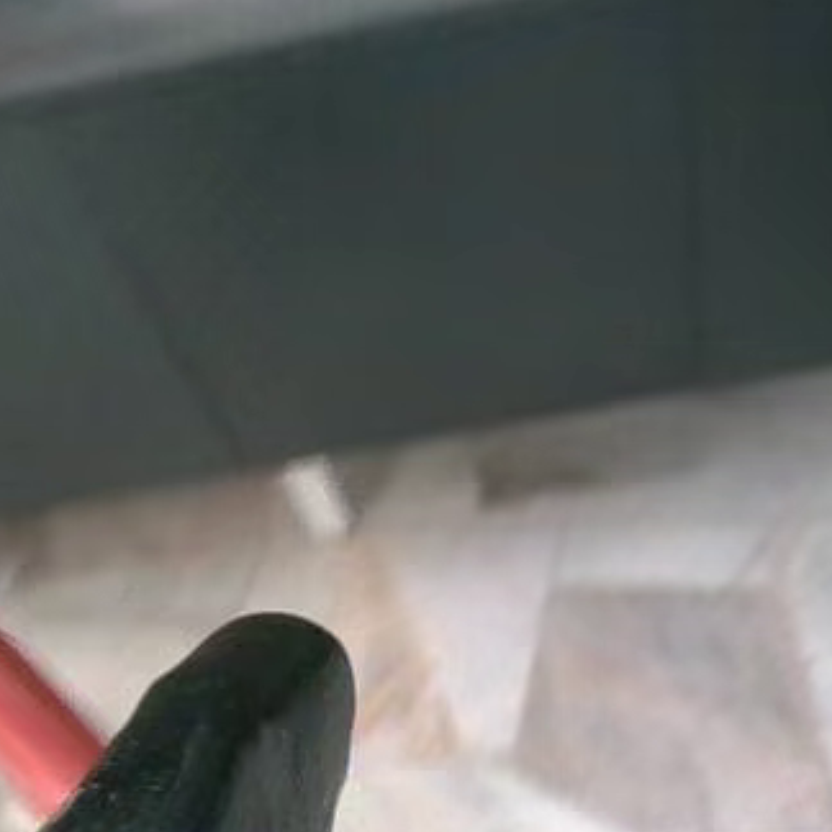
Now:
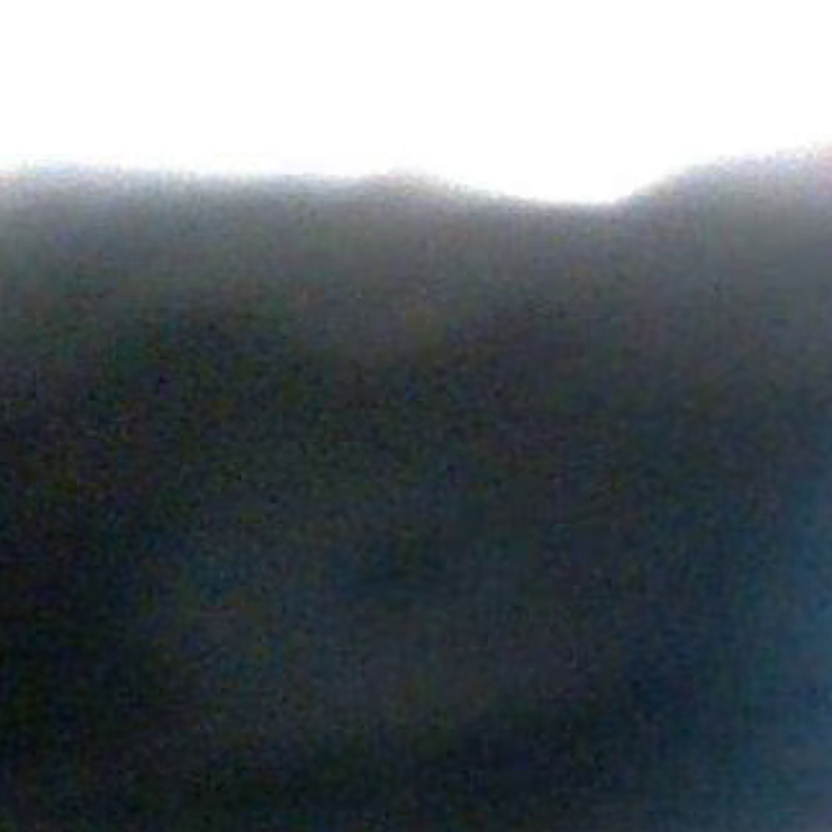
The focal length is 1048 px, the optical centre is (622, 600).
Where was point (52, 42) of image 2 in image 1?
out of view
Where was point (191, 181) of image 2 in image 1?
out of view
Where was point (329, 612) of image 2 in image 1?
out of view
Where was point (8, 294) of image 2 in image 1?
out of view
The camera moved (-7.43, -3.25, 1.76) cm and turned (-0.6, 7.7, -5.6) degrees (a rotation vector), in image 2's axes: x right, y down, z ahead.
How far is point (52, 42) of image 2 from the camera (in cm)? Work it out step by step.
In image 1: out of view, so can't triangulate
Depth ~ 9.0 cm
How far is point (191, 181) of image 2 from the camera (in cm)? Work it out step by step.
In image 1: out of view, so can't triangulate
Depth ~ 8.5 cm
